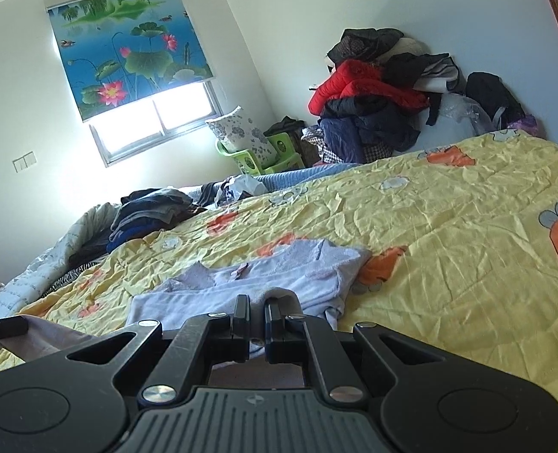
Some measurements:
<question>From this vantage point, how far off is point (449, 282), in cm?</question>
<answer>29.9 centimeters</answer>
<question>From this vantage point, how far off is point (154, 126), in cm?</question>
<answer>237.7 centimeters</answer>
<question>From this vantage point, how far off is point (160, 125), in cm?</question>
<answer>239.6 centimeters</answer>
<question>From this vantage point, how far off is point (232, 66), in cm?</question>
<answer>276.5 centimeters</answer>
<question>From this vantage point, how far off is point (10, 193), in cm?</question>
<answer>165.6 centimeters</answer>
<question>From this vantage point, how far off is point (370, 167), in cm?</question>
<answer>78.6 centimeters</answer>
